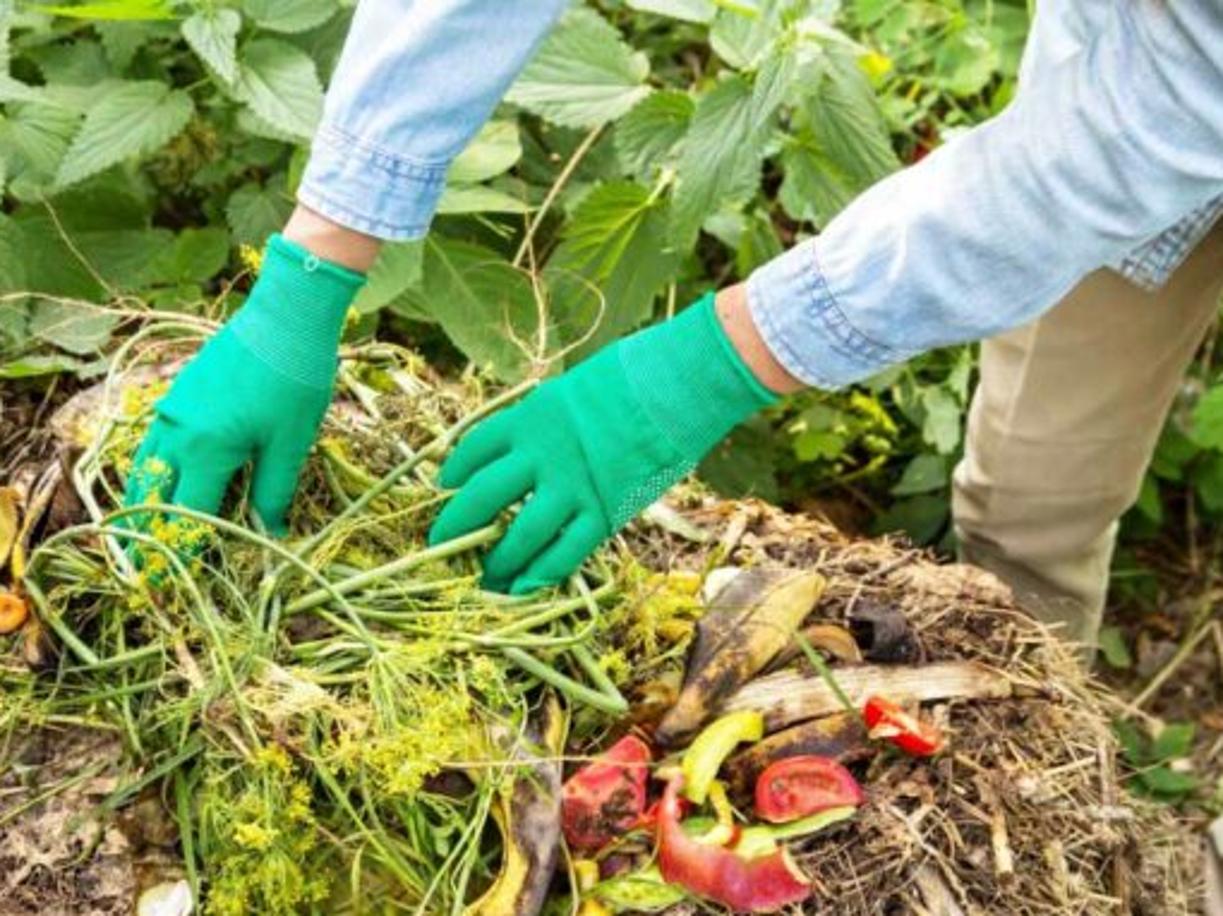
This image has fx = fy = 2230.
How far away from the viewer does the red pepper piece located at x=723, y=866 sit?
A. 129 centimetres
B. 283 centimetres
A
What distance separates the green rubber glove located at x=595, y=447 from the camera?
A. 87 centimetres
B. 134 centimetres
B
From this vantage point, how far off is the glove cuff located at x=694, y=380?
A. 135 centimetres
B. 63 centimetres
A
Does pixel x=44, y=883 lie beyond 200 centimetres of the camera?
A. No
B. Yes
A
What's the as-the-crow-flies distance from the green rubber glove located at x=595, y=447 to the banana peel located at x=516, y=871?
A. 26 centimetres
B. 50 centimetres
A
